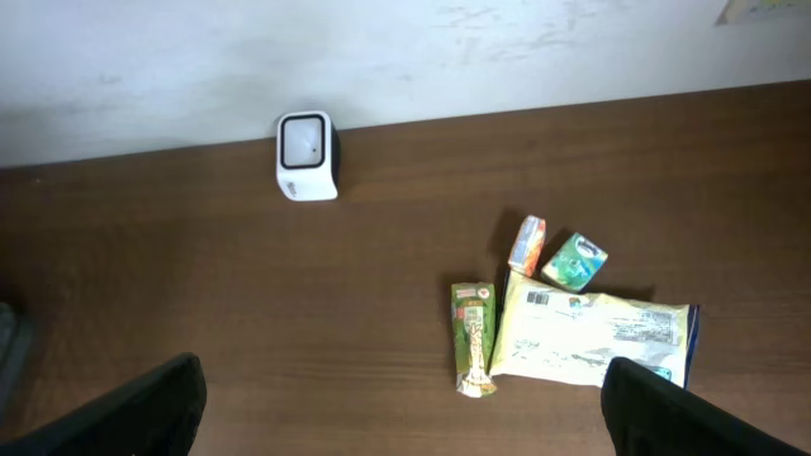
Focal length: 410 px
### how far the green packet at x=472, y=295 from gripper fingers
The green packet at x=472, y=295 is 442 millimetres away.

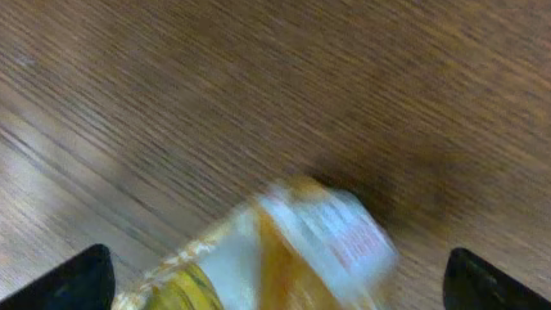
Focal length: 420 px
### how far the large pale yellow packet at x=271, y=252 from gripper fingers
The large pale yellow packet at x=271, y=252 is 14 millimetres away.

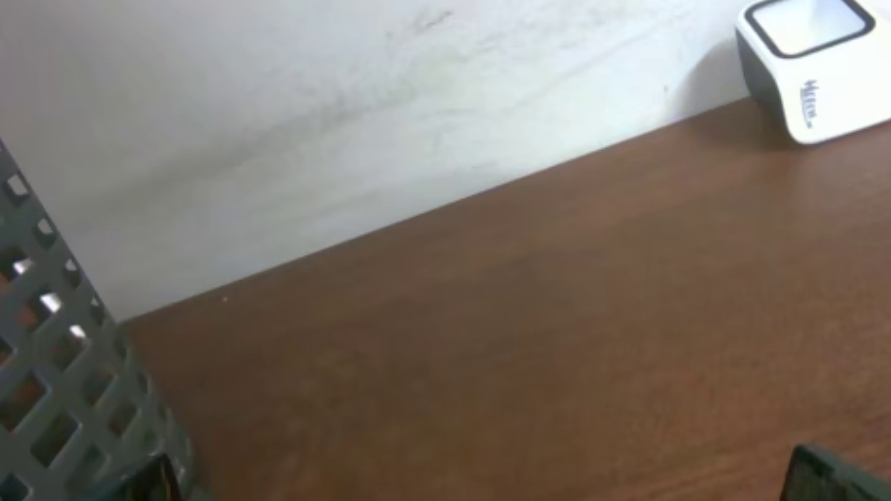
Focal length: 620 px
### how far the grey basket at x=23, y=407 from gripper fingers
The grey basket at x=23, y=407 is 226 millimetres away.

